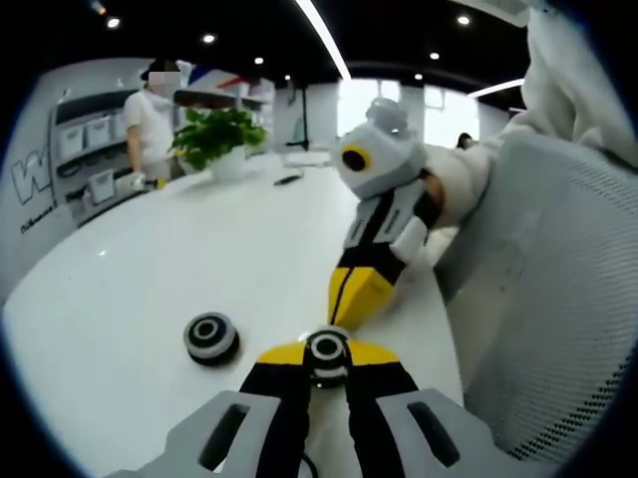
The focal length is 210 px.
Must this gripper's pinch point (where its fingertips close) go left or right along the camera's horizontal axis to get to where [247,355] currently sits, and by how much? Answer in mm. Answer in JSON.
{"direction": "left", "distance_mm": 58}

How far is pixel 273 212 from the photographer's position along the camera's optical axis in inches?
15.33

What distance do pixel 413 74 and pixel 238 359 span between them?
5629mm

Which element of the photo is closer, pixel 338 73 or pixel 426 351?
pixel 426 351

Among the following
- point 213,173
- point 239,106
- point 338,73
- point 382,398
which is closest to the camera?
point 382,398

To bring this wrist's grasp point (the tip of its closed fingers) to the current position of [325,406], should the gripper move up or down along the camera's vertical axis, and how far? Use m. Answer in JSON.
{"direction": "down", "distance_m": 0.040}

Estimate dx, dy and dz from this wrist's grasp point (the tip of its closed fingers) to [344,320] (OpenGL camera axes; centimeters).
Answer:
(1.1, 0.5, -2.5)

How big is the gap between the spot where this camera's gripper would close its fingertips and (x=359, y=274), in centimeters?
5.2

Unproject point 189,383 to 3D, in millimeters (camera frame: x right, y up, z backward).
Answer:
(-93, -99, -102)

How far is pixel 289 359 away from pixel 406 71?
5560 millimetres

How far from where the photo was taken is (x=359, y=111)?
4.333 metres

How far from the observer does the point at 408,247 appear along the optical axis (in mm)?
142

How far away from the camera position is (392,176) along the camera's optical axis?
167 millimetres

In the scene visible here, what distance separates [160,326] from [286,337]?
0.405 ft

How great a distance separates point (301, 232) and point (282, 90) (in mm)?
5524

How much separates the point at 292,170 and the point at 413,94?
500.9 cm

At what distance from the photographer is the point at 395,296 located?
18.7 cm

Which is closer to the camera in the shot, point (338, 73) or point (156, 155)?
point (156, 155)

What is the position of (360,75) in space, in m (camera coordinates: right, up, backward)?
(0.909, 4.096, -3.896)

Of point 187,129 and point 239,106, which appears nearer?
point 187,129

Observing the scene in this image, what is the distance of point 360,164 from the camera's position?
0.173 m

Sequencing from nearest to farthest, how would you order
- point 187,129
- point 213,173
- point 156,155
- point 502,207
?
point 502,207 < point 187,129 < point 213,173 < point 156,155

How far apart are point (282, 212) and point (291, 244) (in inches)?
5.06

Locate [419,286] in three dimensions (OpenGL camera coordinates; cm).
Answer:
(9.8, -4.4, -19.8)

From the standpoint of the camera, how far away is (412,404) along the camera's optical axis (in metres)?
0.049

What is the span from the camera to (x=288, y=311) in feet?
0.572

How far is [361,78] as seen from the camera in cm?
393.3
